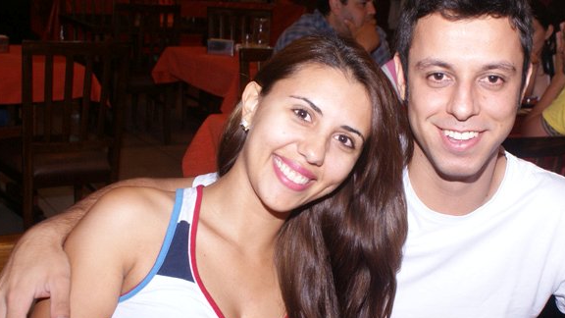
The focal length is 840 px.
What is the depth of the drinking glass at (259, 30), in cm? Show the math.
Edge pixels: (261, 17), (260, 46)
Actual span ≈ 16.2 cm
Span in pixels = sqrt((261 - 260)^2 + (46 - 17)^2) = 29 px
Distance from the camera = focal length * actual span / span in pixels = 840 * 16.2 / 29 = 469.2 cm
